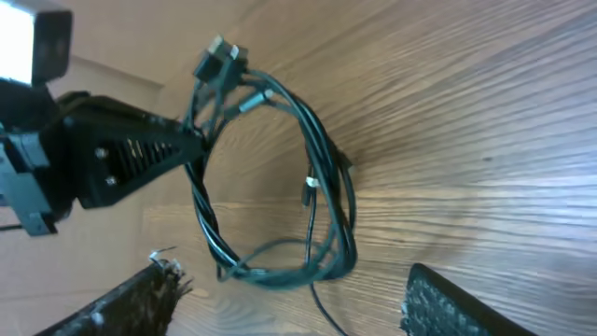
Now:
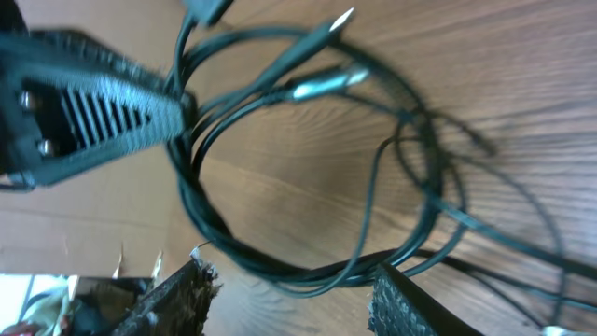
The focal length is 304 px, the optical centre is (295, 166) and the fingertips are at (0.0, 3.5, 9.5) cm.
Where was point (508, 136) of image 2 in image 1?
[365, 114]
